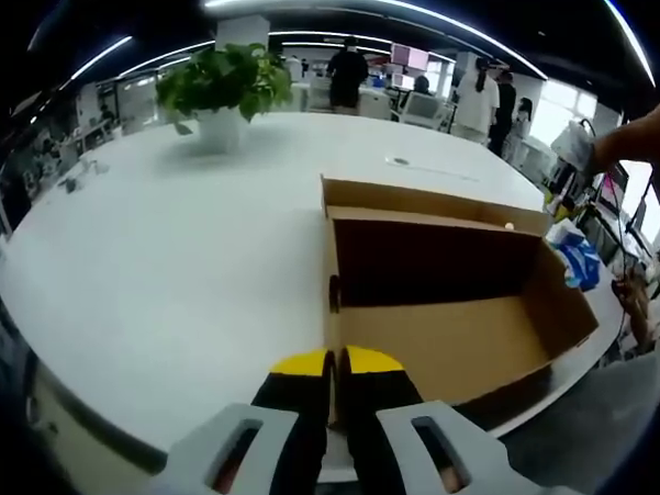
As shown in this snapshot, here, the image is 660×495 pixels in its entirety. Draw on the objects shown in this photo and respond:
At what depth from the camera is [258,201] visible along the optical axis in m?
0.370

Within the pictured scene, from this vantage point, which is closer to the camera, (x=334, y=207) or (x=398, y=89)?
(x=334, y=207)

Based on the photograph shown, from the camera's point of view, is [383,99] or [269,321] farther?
[383,99]

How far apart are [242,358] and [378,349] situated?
0.406 feet

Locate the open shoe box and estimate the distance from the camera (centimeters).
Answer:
(450, 325), 20.7 centimeters

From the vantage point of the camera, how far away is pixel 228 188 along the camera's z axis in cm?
39.7

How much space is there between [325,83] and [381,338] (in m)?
3.306

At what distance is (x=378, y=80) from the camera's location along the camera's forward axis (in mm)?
4303

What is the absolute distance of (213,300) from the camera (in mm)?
225

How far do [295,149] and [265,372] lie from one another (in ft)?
1.737

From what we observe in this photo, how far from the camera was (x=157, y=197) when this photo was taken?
1.207ft

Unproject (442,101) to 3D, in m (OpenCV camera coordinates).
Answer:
(1.288, -1.705, 2.071)

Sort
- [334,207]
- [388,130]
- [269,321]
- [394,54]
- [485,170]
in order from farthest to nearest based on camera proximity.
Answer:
[394,54] → [388,130] → [485,170] → [334,207] → [269,321]

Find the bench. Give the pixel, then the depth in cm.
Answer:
(176,248), 27.4 cm

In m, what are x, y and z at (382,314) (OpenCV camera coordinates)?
(0.051, 0.066, 0.216)

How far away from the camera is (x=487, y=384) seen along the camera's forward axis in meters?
0.154

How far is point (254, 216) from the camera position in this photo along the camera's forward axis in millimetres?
337

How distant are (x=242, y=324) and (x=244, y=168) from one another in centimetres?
36.9

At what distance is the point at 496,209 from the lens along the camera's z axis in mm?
327
